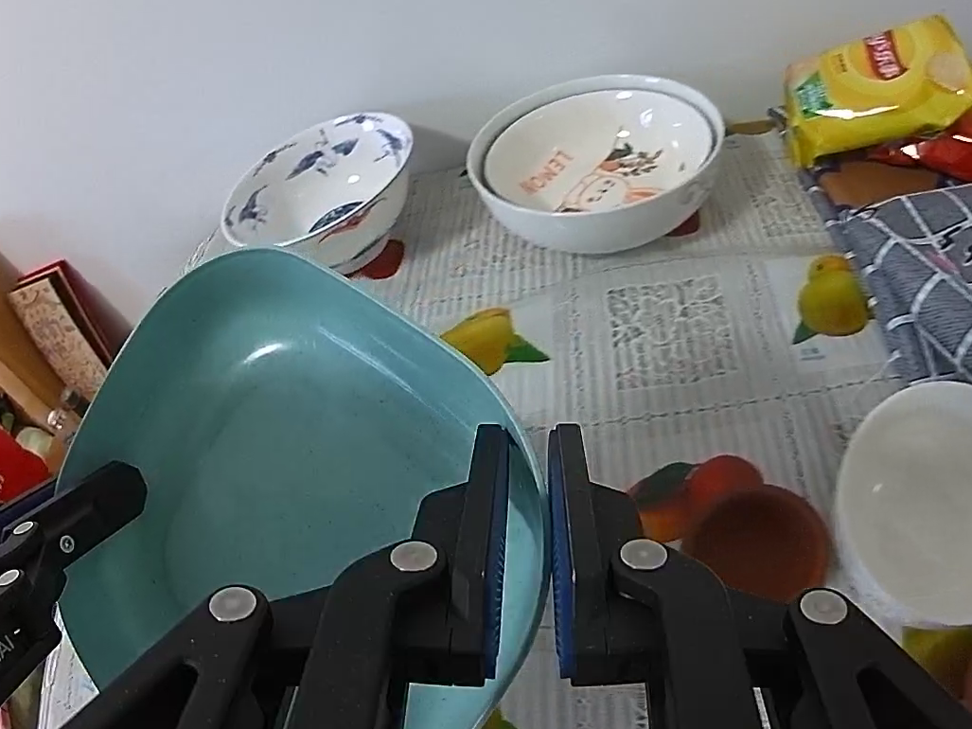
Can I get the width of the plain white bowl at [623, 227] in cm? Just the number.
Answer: 18.8
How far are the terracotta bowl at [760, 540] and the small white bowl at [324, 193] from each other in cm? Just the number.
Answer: 46.9
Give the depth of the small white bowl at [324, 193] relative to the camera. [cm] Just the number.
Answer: 52.9
